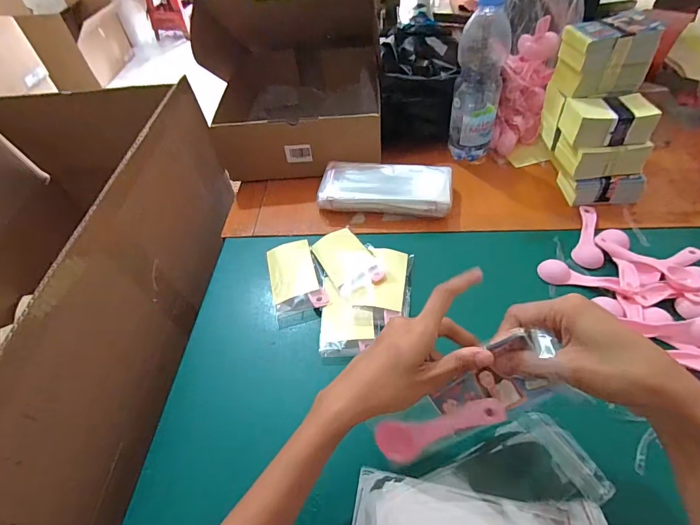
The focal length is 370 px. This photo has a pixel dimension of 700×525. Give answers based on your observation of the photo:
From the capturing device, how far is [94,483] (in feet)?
1.224

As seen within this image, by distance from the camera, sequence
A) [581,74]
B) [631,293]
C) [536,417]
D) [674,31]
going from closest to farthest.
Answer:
1. [536,417]
2. [631,293]
3. [581,74]
4. [674,31]

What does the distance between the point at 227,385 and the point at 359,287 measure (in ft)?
0.612

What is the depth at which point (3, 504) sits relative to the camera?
0.287m

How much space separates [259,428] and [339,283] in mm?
185

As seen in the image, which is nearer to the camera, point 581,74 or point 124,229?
point 124,229

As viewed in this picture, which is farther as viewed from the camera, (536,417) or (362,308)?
(362,308)

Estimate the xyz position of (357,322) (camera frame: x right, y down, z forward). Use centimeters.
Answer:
(0.9, 6.9, 42.9)

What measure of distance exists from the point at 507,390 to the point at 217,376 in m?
0.303

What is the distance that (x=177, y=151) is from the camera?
1.738ft

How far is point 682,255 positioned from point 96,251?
0.677 m

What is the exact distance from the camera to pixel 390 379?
0.266 metres

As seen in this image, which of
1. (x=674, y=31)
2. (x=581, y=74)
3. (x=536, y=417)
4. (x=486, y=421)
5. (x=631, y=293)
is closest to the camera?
(x=486, y=421)

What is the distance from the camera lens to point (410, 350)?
272 mm

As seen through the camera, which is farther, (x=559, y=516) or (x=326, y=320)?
(x=326, y=320)

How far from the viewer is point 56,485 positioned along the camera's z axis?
33.4 cm

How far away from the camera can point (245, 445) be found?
15.61 inches

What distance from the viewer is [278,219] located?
56.6cm

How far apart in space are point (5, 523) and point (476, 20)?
687 mm

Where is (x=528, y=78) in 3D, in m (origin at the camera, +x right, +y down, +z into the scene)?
(0.283, -0.291, 0.589)

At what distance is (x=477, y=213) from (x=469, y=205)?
0.65 inches

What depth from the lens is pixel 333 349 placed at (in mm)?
415

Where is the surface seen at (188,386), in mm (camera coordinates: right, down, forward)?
(-177, 135, 407)
